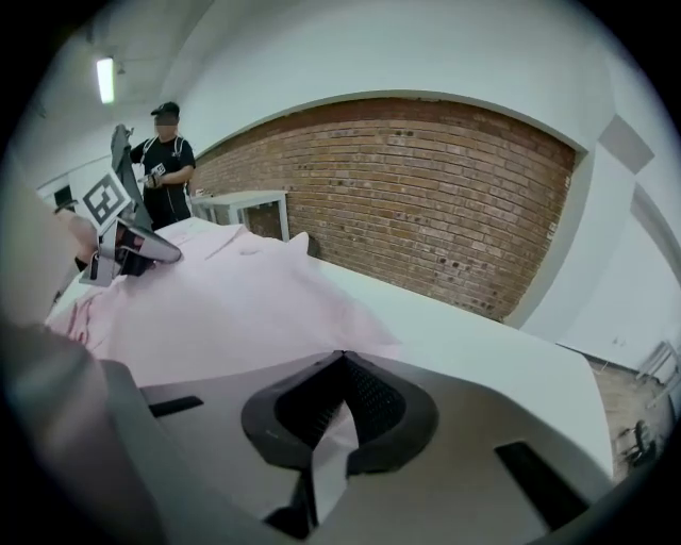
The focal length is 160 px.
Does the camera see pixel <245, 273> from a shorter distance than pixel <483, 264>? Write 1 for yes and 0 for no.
1
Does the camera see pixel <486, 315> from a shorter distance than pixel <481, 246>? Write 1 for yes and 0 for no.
0
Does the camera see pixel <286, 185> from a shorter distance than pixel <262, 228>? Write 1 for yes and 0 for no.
1
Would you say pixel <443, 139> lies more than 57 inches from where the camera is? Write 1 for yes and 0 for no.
0
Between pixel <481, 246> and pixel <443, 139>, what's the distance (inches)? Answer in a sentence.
I get 27.2 inches.
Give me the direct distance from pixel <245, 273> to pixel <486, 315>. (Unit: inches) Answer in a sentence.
My estimate is 60.4 inches.
